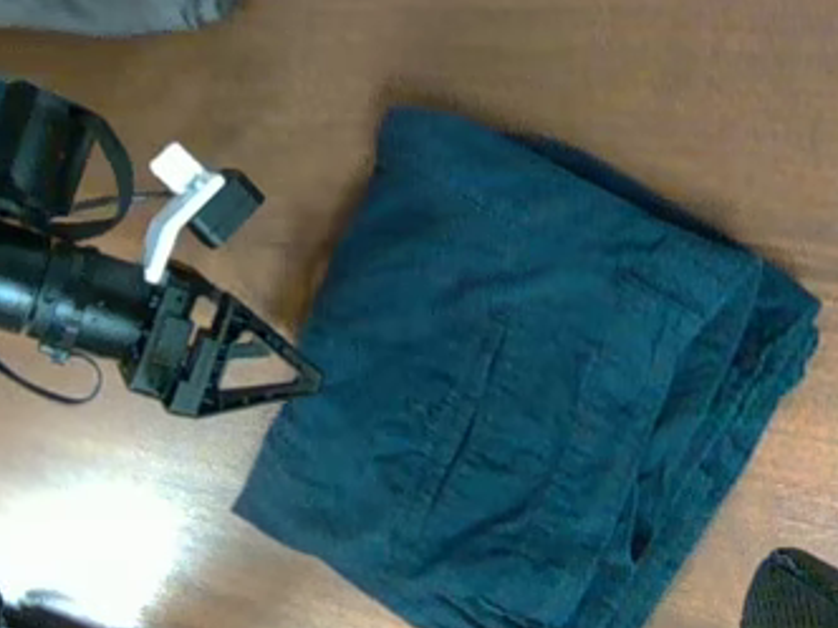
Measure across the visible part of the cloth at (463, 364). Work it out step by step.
Actual span ≈ 25.7 cm
Edge pixels: (327, 279), (708, 517)
Span in pixels = √((708 - 327)² + (517 - 279)²) = 449 px
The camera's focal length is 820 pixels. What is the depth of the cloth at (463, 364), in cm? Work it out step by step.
Depth = focal length × actual span / span in pixels = 820 × 25.7 / 449 = 46.9 cm
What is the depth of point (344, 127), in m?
0.569
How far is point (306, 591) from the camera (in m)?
0.547
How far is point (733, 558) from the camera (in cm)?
43.8
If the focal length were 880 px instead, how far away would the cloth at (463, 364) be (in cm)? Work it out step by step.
Depth = focal length × actual span / span in pixels = 880 × 25.7 / 449 = 50.4 cm
